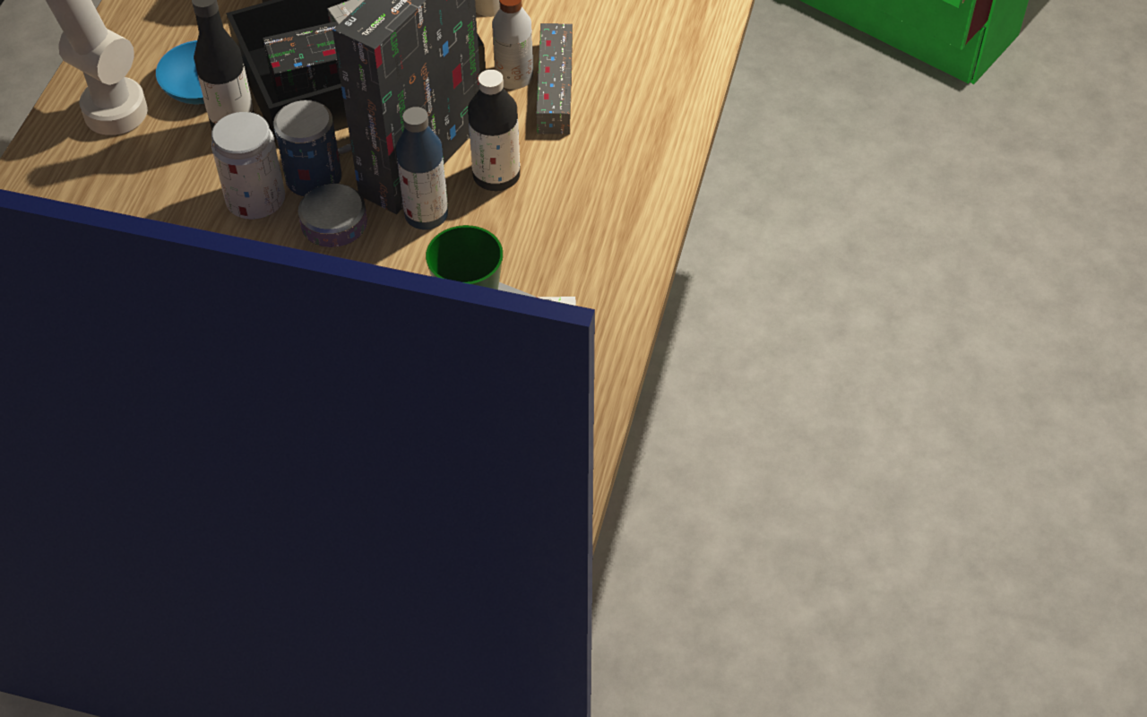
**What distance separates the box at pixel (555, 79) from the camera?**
2.2 m.

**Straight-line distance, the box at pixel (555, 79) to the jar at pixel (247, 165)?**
0.4 m.

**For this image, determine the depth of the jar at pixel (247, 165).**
2.1 m.

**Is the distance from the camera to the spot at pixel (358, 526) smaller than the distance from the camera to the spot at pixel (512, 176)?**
Yep.

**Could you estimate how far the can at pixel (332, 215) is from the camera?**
2.1 m.

